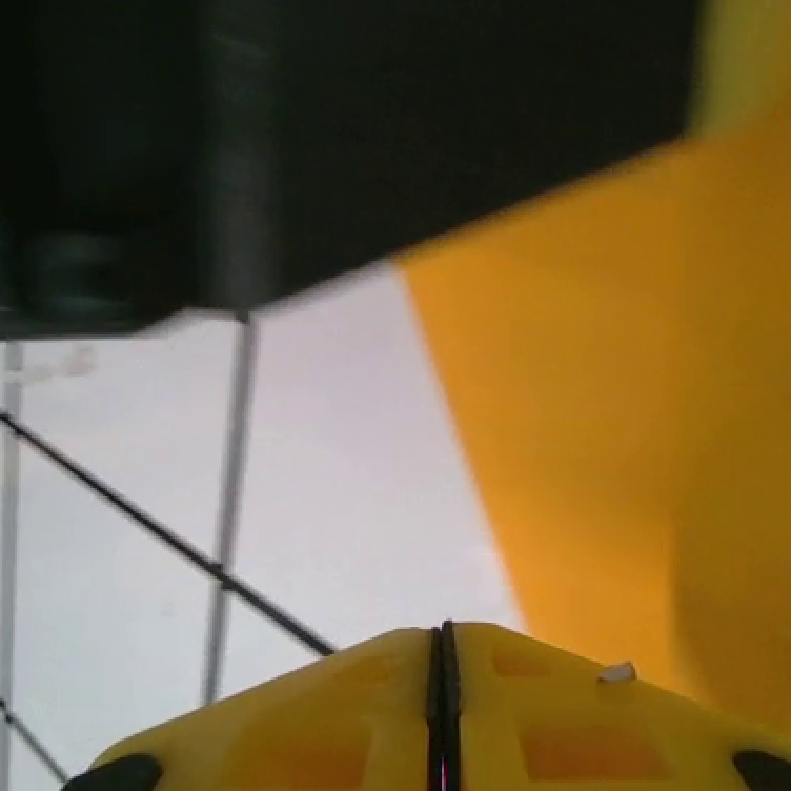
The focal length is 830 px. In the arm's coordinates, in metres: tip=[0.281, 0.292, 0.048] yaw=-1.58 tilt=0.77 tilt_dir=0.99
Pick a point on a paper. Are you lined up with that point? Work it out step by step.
Paper: pixel (764, 375)
Going straight down, the gripper lands at: (607, 576)
Gap right in the picture ≈ 0.023 m
Gap up in the picture ≈ 0.031 m
Picture right, in the arm's axes = (cos(yaw), sin(yaw)) = (cos(-1.58), sin(-1.58)) = (-0.009, -1.000)
Picture up, in the arm's axes = (-sin(yaw), cos(yaw)) = (1.000, -0.009)
Move = gap right × picture right + gap up × picture up = 0.023 × (-0.009, -1.000) + 0.031 × (1.000, -0.009) = (0.031, -0.023) m
New position = tip + move = (0.281, 0.292) + (0.031, -0.023) = (0.312, 0.269) m
Length of the move = √(0.031² + (-0.023)²) = 0.039 m
Lined up (within 0.02 m)? 0.039 ≥ 0.02, so no
